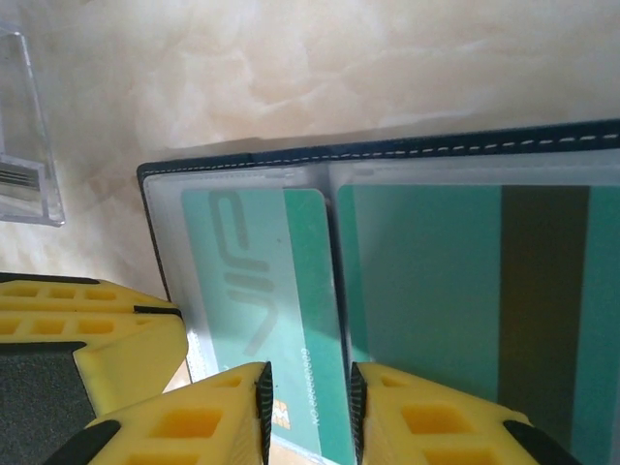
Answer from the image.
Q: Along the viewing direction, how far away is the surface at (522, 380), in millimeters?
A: 77 millimeters or so.
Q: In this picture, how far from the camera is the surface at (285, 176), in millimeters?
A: The surface at (285, 176) sits about 103 millimeters away.
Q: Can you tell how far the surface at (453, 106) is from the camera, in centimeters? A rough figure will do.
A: Its depth is about 8 centimeters.
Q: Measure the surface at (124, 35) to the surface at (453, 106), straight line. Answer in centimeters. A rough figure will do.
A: Estimated: 12 centimeters.
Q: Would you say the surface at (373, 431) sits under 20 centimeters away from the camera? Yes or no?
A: yes
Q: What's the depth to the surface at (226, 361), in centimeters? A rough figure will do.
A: 14 centimeters or so.
